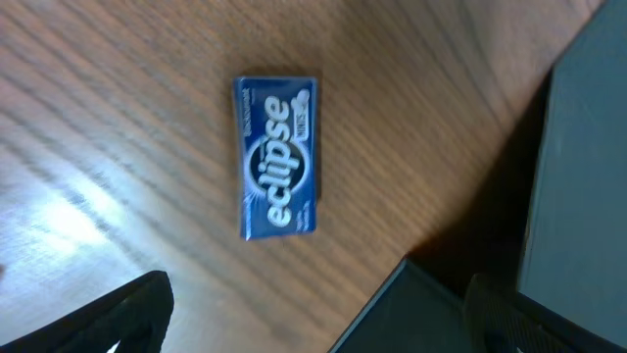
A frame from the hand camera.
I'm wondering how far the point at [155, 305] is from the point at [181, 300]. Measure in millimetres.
Somewhere around 91 mm.
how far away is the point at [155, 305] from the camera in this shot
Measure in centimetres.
I'd estimate 9.3 cm.
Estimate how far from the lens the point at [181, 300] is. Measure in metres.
The camera is 0.174 m from the point at [181, 300].
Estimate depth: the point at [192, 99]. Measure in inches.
Its depth is about 6.1 in.
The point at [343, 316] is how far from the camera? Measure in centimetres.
Somewhere near 20.8 cm.
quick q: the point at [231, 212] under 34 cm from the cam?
yes
